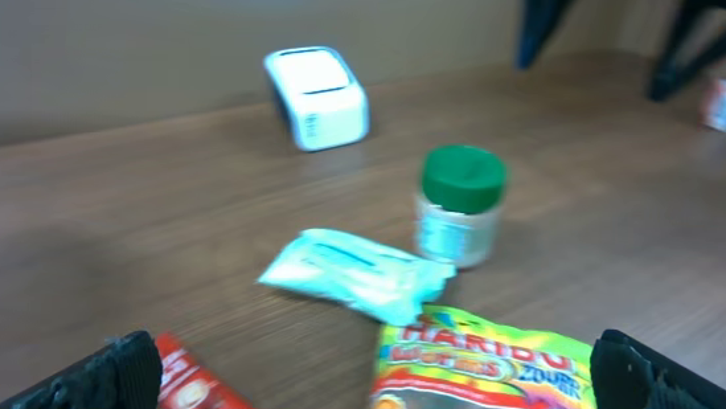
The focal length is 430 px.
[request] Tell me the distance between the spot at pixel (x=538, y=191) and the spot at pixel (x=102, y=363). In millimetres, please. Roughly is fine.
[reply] 449 mm
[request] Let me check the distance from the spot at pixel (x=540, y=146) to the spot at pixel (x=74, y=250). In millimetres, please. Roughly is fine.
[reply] 514 mm
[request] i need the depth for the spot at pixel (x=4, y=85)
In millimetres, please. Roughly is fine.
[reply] 490 mm
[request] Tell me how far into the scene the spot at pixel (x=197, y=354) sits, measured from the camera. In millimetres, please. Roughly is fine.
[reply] 290 mm
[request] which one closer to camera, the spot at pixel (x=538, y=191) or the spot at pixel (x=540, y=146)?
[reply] the spot at pixel (x=538, y=191)
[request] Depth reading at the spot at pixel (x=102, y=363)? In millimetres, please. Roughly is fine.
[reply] 79 mm
